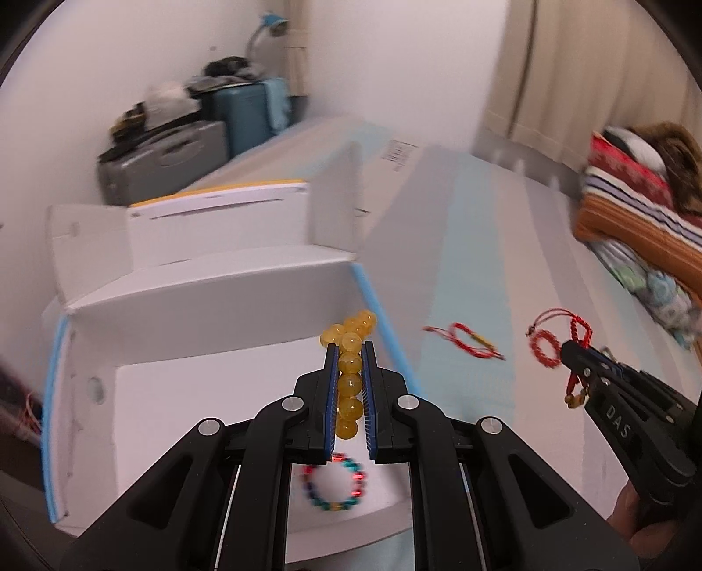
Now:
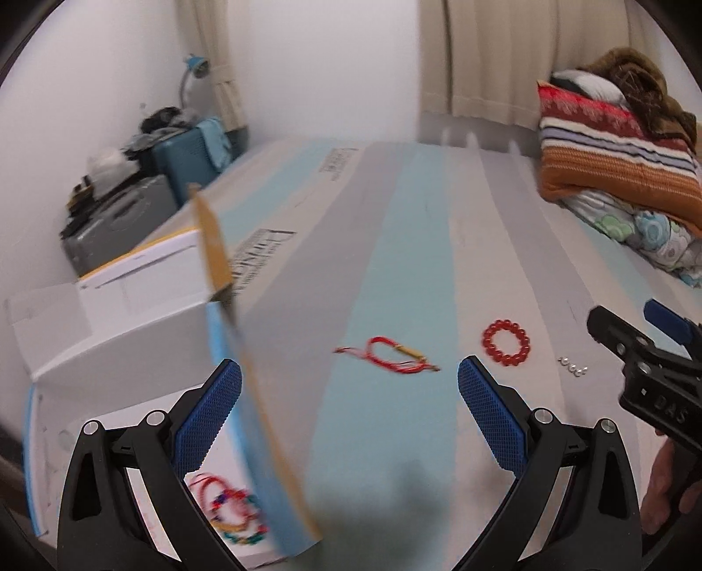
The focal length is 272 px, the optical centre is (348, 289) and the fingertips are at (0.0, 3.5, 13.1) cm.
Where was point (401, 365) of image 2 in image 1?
[477, 350]
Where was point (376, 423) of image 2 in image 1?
[460, 394]
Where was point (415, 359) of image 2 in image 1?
[486, 347]
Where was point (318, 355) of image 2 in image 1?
[408, 329]
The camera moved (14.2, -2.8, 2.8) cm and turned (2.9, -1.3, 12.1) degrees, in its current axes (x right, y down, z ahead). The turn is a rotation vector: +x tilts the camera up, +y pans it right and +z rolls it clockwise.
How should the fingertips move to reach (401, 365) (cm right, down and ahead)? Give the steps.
Same point in image 1: (477, 350)
Lens distortion: too large to triangulate
Depth ~ 31.4 cm
Right of the camera ~ 6.3 cm
Down from the camera ~ 9.1 cm
From the fingertips = (right, down, depth) - fingertips = (6.3, 9.1, 31.4) - (0.0, 3.5, 13.1) = (6.3, 5.6, 18.3) cm
Is that point where the fingertips would close? no
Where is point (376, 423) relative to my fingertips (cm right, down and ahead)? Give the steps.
Same point in image 1: (460, 394)
Lens distortion: too large to triangulate
Depth ~ 26.3 cm
Right of the camera ~ 2.9 cm
Down from the camera ~ 14.2 cm
From the fingertips = (right, down, depth) - fingertips = (2.9, 14.2, 26.3) - (0.0, 3.5, 13.1) = (2.9, 10.7, 13.2) cm
Is that point where the fingertips would close? no
